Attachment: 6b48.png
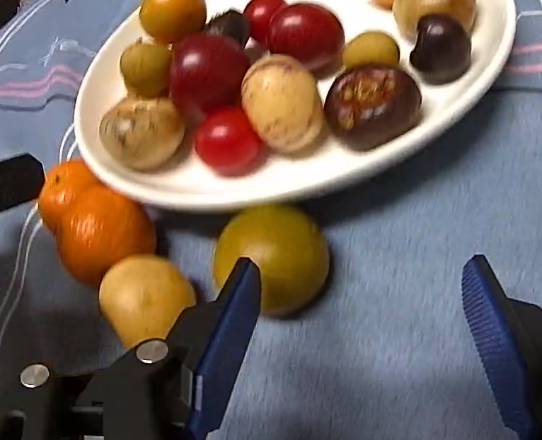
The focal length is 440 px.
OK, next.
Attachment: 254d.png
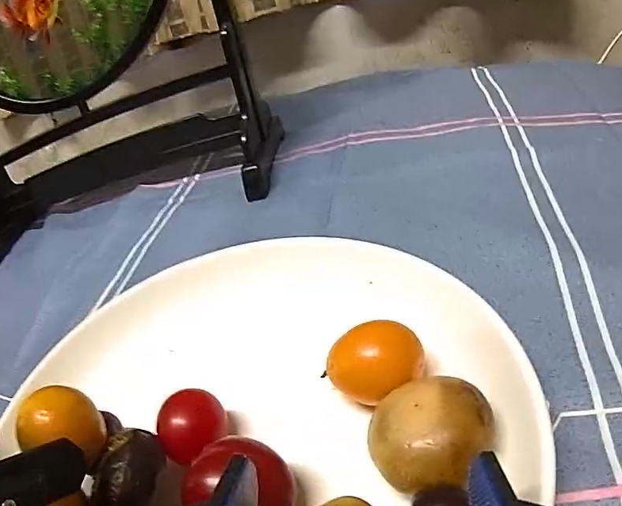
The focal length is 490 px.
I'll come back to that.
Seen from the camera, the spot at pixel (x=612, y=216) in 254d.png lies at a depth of 24.8 cm.
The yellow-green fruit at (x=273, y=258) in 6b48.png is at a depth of 14.0 cm.
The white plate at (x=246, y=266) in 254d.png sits 26.7 cm from the camera.
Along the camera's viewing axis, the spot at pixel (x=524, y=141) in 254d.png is 34.3 cm out.
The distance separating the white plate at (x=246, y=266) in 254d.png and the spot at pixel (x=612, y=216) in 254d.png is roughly 21.4 cm.
